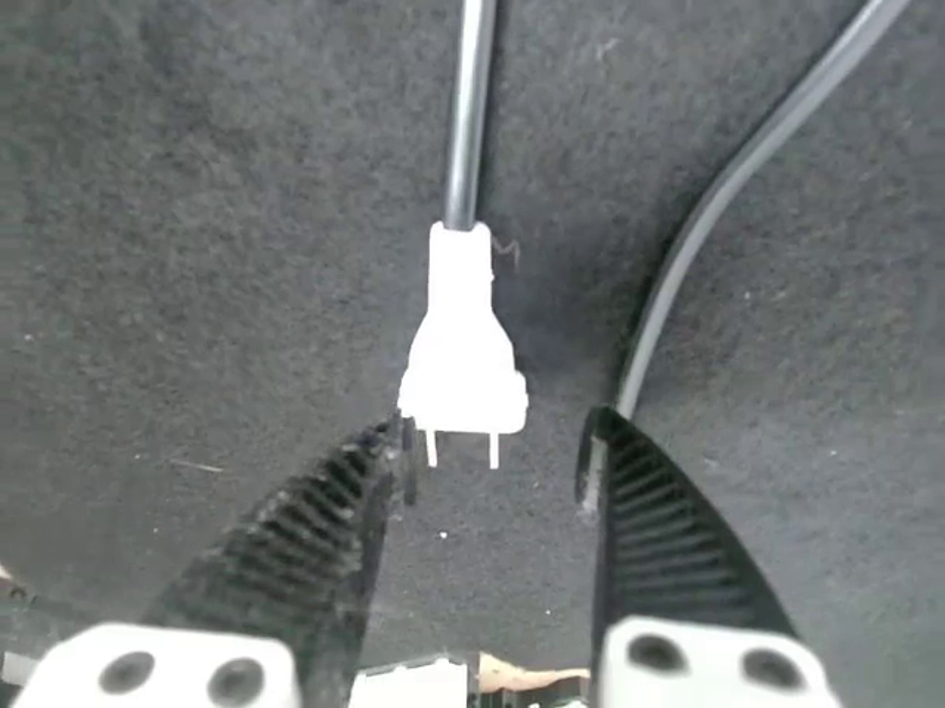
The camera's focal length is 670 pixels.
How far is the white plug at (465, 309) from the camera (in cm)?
11.8
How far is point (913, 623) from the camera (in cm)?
19.2
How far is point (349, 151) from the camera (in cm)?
10.1
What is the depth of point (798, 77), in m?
0.093
